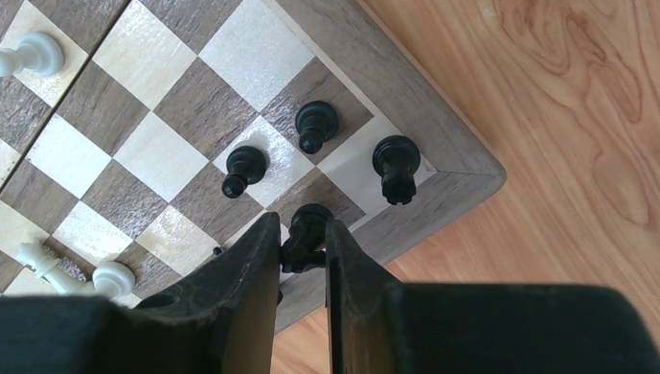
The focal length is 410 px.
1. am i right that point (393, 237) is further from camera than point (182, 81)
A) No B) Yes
B)
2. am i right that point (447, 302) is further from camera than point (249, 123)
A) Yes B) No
B)
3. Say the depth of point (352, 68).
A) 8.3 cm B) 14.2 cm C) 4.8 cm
B)
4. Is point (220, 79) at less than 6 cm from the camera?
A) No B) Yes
A)
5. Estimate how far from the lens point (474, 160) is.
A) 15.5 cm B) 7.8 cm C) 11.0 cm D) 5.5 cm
A)
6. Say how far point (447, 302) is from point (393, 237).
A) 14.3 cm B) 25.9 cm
A)
